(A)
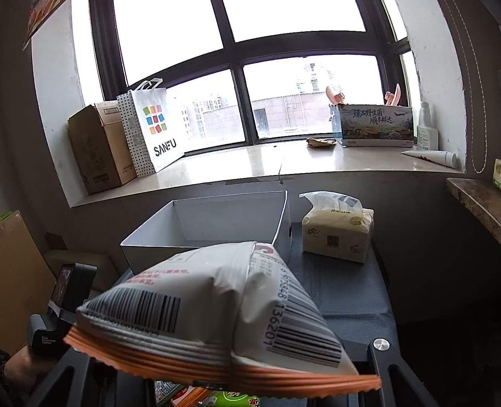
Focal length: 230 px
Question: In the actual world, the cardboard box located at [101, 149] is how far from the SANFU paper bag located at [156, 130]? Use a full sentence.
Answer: The distance of the cardboard box located at [101, 149] from the SANFU paper bag located at [156, 130] is about 10.9in.

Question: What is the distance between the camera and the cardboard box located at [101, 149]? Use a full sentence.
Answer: Along the camera's viewing axis, the cardboard box located at [101, 149] is 31.2in out.

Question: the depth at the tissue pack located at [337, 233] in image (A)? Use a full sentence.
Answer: The tissue pack located at [337, 233] in image (A) appears at a camera distance of 15.7in.

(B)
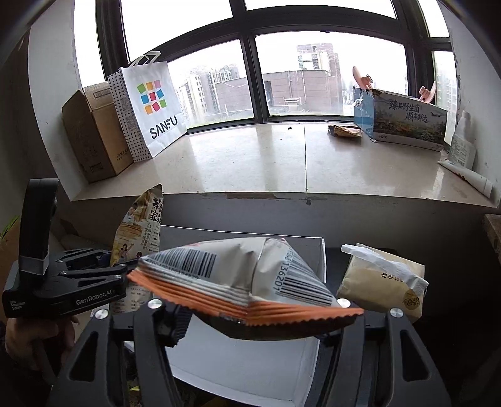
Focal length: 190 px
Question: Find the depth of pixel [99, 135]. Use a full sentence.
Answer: From where the picture was taken, pixel [99, 135] is about 19.7in away.

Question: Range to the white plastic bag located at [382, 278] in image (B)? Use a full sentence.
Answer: From the lens, the white plastic bag located at [382, 278] in image (B) is about 7.9in away.

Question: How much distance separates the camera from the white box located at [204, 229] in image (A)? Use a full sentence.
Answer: The white box located at [204, 229] in image (A) is at a depth of 21.8in.

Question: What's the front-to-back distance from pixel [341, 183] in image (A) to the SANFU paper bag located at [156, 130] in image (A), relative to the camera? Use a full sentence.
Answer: The additional distance from the camera to the SANFU paper bag located at [156, 130] in image (A), beyond pixel [341, 183] in image (A), is 17.5in.

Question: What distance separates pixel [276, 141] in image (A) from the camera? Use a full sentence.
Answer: From where the picture was taken, pixel [276, 141] in image (A) is about 41.8in away.

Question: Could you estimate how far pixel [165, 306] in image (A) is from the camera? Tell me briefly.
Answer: The depth of pixel [165, 306] in image (A) is 2.4in.

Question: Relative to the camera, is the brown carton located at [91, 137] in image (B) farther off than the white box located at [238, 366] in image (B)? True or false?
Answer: true

